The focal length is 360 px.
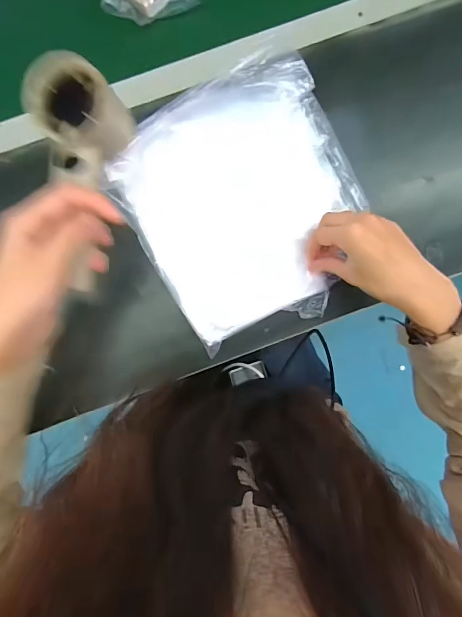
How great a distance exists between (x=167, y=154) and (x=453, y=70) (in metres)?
0.348

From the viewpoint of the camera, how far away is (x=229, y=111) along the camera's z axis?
0.401m

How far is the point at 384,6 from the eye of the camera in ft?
1.338

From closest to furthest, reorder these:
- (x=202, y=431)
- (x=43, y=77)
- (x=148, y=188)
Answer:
(x=43, y=77), (x=202, y=431), (x=148, y=188)

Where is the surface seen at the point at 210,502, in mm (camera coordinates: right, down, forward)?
(-15, 134, 256)

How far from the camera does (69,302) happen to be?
1.460 feet

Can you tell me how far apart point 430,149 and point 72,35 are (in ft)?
3.028

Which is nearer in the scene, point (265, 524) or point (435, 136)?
point (265, 524)

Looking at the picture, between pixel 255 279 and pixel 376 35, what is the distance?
308 mm

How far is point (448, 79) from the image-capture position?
0.427m

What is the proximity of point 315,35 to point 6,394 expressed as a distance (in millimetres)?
468

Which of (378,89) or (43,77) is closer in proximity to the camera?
(43,77)

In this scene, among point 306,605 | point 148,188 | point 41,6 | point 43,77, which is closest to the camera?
point 306,605

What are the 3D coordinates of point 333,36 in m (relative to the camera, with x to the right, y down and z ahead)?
(0.114, -0.306, 0.406)

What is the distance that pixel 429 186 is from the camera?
434 mm

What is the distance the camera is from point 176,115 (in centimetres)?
39.4

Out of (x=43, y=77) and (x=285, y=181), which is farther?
(x=285, y=181)

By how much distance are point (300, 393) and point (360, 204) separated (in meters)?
0.266

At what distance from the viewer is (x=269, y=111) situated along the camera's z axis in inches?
15.86

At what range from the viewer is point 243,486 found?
11.56 inches

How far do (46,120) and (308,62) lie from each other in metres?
0.303

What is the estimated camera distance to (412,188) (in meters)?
0.439

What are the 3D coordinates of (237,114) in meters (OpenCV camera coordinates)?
(0.007, -0.216, 0.403)
